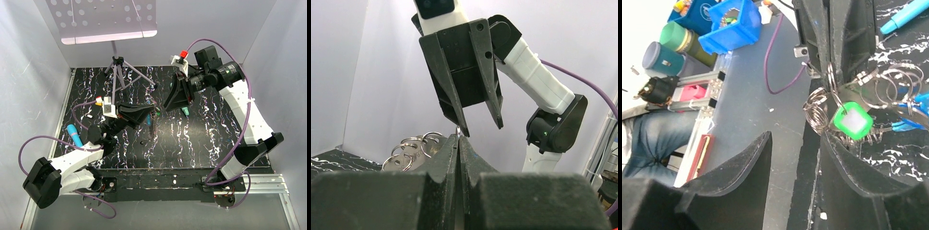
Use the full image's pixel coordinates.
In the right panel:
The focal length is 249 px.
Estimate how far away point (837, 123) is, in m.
0.162
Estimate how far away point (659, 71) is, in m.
2.047
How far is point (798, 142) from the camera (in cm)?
62.4
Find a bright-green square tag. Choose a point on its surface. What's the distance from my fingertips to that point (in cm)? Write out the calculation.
Where the fingertips would meet: pixel (796, 137), depth ≈ 14.9 cm
Bright-green square tag: pixel (852, 122), depth ≈ 15.7 cm
Forward = object depth - fingertip depth = 15.7 - 14.9 = 0.8 cm
Right of the fingertips ≈ 3.5 cm
Down from the fingertips ≈ -0.8 cm
Total distance = sqrt(forward^2 + right^2 + down^2) = sqrt(0.8^2 + 3.5^2 + (-0.8)^2) = 3.7 cm
